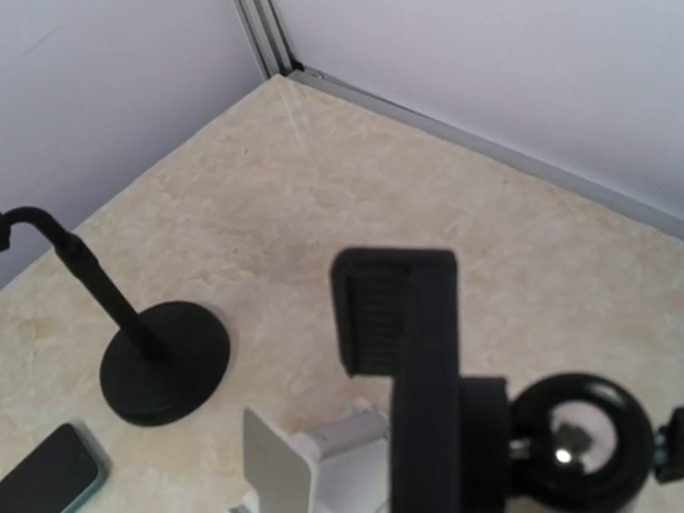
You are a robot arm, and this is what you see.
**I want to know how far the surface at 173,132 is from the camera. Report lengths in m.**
0.772 meters, roughly.

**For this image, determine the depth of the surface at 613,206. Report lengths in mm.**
I'd say 514 millimeters.

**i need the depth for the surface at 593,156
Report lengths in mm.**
Depth: 530 millimeters.

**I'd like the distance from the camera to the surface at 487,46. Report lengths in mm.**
Approximately 538 millimeters.

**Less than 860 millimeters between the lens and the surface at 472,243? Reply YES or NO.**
YES

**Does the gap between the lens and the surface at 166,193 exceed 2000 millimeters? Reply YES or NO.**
NO

